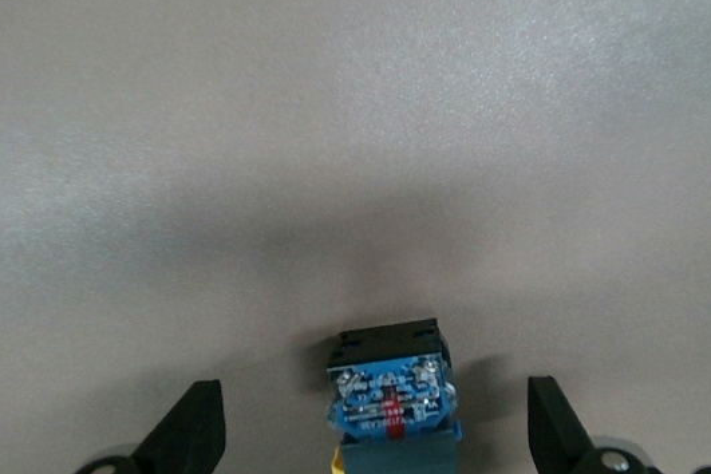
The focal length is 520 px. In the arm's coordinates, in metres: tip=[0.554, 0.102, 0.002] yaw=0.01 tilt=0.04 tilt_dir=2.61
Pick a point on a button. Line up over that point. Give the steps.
Button: at (387, 406)
Where the gripper would land: (375, 387)
Error right in the image ≈ 0.005 m
Error up in the image ≈ 0.003 m
Image right, in the arm's axes = (cos(yaw), sin(yaw)) = (cos(0.01), sin(0.01)) = (1.000, 0.010)
Image up, in the arm's axes = (-sin(yaw), cos(yaw)) = (-0.010, 1.000)
Move = error right × image right + error up × image up = 0.005 × (1.000, 0.010) + 0.003 × (-0.010, 1.000) = (0.005, 0.003) m
Target = tip + move = (0.554, 0.102) + (0.005, 0.003) = (0.559, 0.105) m
Distance to move = √(0.005² + 0.003²) = 0.006 m
Lined up before the move (within 0.02 m)? 0.006 < 0.02, so yes
